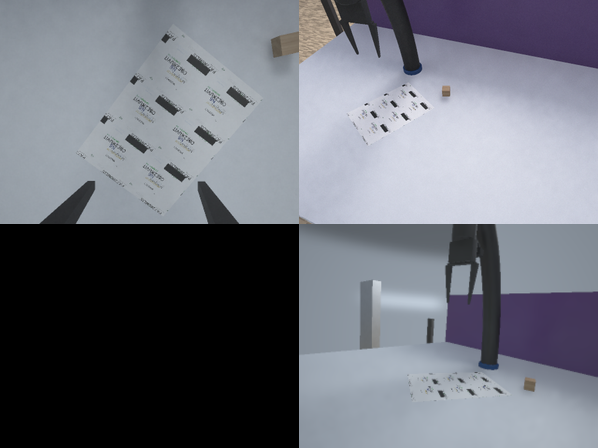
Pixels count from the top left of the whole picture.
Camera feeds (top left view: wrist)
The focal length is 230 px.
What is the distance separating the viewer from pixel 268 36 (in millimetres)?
395

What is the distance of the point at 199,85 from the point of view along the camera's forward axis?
16.31 inches

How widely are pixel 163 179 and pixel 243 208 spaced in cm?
16.7

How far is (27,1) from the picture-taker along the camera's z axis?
0.42m

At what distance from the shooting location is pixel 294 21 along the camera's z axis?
38.8cm

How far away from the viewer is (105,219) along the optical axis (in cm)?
46.2

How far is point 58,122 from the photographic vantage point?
44.3 cm

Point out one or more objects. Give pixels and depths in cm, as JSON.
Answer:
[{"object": "cube", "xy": [286, 44], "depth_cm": 36.4}]

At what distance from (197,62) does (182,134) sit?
5.24 inches

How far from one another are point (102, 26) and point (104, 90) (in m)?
0.11

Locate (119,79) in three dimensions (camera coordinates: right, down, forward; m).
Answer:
(-0.053, -0.058, 0.424)

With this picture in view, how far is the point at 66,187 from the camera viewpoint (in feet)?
1.50

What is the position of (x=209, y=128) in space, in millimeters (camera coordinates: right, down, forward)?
(111, 32, 423)

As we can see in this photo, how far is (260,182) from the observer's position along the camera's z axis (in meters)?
0.43
